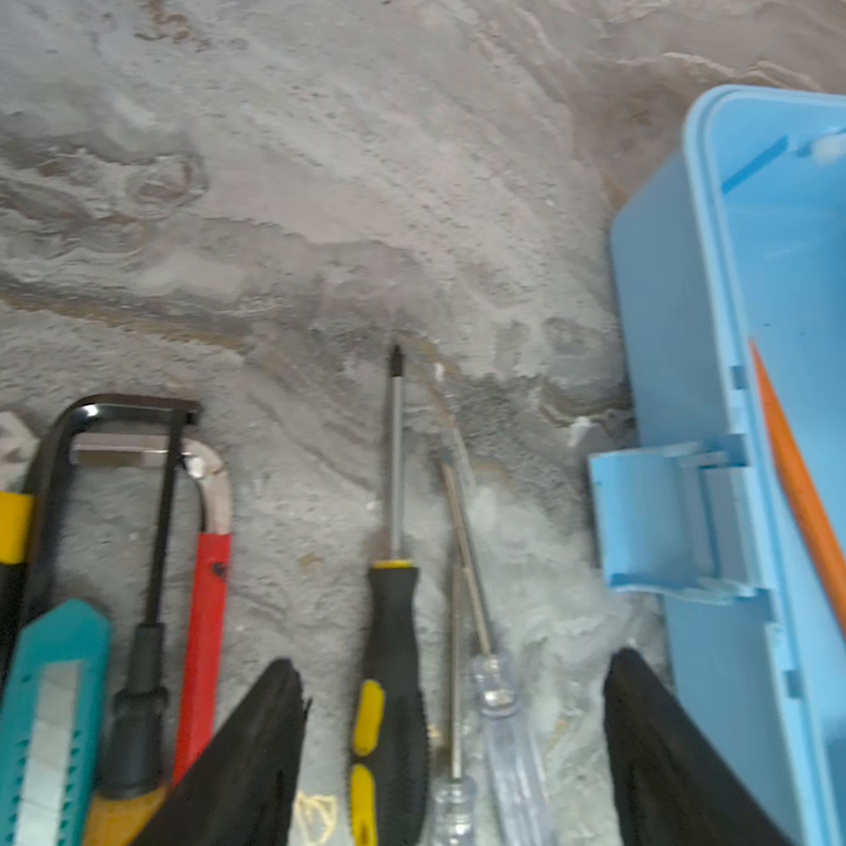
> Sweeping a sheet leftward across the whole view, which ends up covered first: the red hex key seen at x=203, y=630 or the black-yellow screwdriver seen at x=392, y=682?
the black-yellow screwdriver
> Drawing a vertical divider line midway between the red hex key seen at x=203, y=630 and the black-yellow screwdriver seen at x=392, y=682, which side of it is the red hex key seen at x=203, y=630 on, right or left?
left
